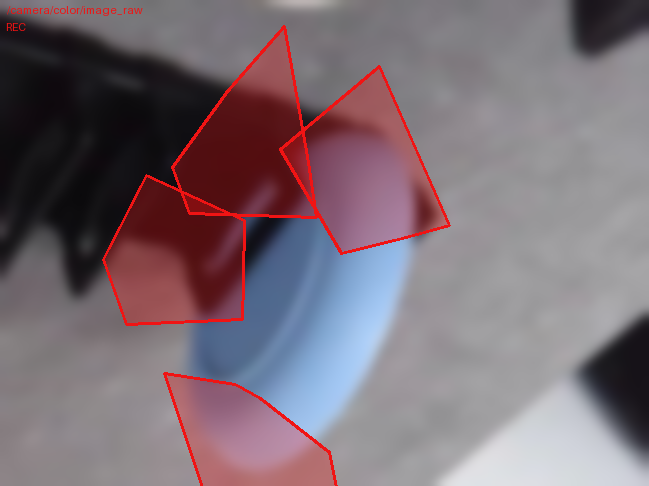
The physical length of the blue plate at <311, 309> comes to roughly 185 mm.
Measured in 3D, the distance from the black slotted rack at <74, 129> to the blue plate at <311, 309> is 142 mm.
